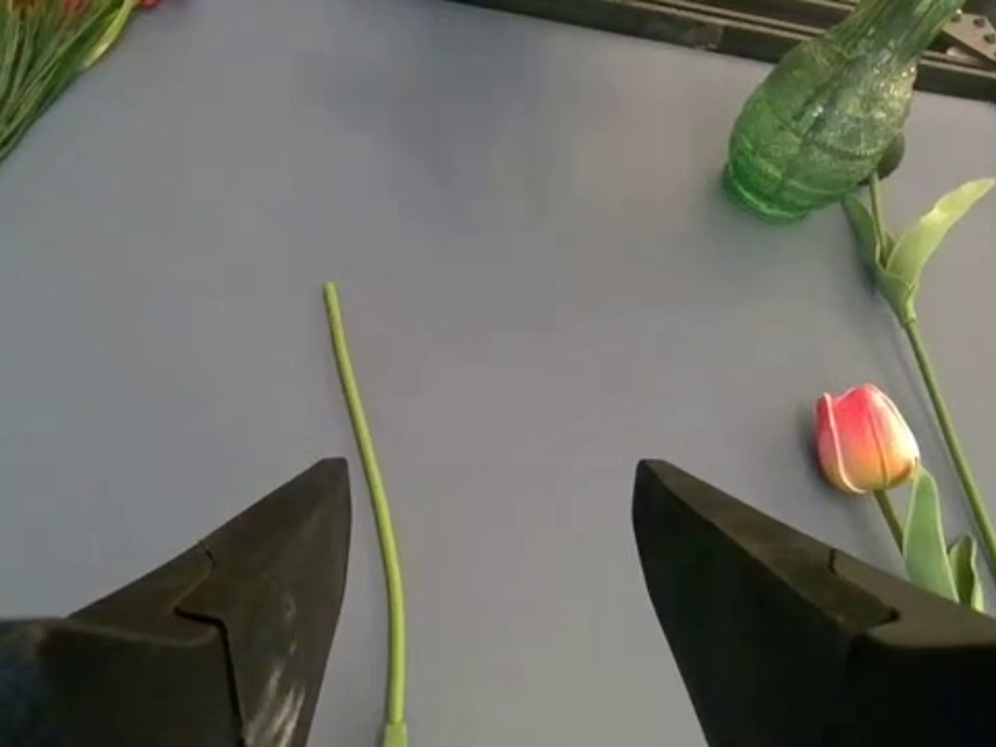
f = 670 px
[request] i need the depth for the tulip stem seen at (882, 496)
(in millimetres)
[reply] 277
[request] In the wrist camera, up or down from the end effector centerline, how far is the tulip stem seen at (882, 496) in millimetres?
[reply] down: 90
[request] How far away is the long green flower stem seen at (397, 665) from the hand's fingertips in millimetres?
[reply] 140
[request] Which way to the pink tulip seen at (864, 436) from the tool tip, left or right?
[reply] right
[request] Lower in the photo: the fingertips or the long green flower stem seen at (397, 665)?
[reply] the long green flower stem seen at (397, 665)
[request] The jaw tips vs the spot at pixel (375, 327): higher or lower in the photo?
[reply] lower
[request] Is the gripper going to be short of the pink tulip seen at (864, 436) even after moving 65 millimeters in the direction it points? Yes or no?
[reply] yes
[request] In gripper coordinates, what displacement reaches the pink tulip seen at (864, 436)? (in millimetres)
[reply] right: 165; down: 65; forward: 152
